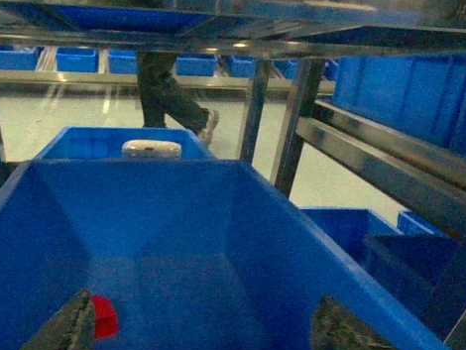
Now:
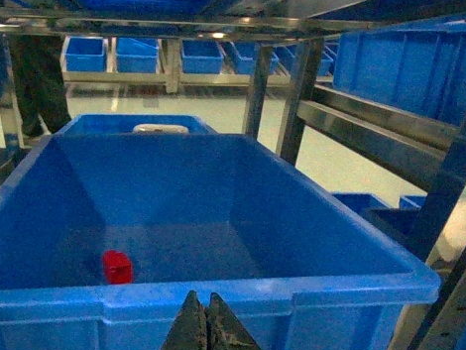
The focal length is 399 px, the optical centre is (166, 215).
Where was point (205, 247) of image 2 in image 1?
[199, 285]
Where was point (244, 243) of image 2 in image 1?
[241, 281]
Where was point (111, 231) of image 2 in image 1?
[95, 264]
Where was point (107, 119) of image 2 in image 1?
[95, 132]
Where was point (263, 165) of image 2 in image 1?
[263, 200]
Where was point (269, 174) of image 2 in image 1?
[270, 212]
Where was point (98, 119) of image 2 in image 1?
[86, 132]
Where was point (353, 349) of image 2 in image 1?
out of view
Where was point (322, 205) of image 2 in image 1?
[335, 265]
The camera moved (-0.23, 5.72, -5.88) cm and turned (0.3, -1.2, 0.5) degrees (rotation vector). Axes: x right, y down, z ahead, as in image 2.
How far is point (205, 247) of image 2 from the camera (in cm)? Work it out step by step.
In image 1: (199, 285)
Lens distortion: small
Without the rotation = (199, 285) rotated by (-0.3, 1.2, -0.5) degrees = (208, 287)
Disparity in y = 287 - 247 = 40 px
Pixels from centre = 287 - 215 = 72 px
Depth = (focal length · move down - pixels from centre · move ahead) / disparity = (399 · 5.72 - 72 · (-5.88)) / 40 = (2282.28 - (-423.36)) / 40 = 2705.64 / 40 = 67.6 cm
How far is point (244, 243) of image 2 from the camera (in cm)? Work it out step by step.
In image 1: (241, 281)
Lens distortion: small
Without the rotation = (241, 281) rotated by (-0.3, 1.2, -0.5) degrees = (250, 283)
Disparity in y = 283 - 243 = 40 px
Pixels from centre = 283 - 215 = 68 px
Depth = (focal length · move down - pixels from centre · move ahead) / disparity = (399 · 5.72 - 68 · (-5.88)) / 40 = (2282.28 - (-399.84)) / 40 = 2682.12 / 40 = 67.1 cm
